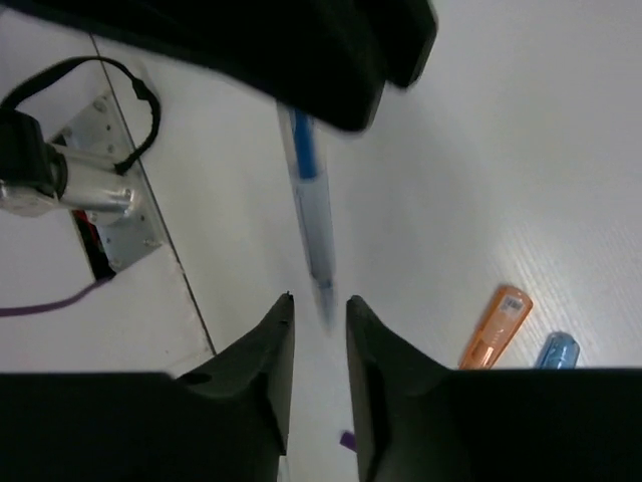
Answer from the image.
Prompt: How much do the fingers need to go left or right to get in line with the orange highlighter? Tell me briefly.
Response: 14.6cm to the right or so.

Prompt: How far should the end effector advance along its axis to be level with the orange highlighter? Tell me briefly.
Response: 8.3cm more.

